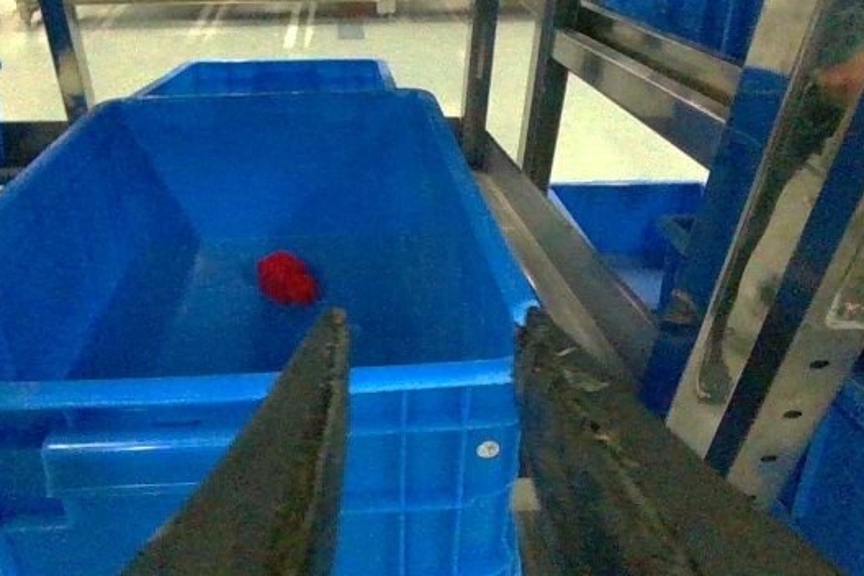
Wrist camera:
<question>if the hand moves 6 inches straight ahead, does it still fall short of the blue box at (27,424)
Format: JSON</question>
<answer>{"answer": false}</answer>
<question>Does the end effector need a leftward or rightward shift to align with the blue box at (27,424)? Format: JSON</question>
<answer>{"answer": "left"}</answer>
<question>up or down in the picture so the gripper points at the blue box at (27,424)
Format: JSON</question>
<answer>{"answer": "down"}</answer>
